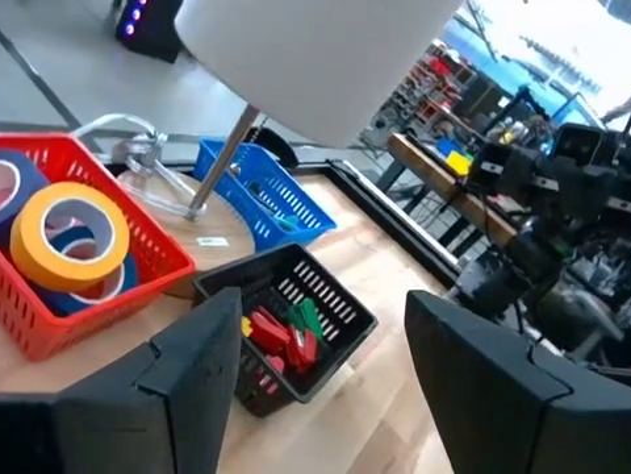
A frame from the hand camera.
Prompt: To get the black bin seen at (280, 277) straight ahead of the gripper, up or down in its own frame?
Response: down

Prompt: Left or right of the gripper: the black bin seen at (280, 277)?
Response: left

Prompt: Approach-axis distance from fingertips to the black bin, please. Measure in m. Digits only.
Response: 0.295

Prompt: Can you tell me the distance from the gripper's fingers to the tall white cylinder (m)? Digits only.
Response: 0.187

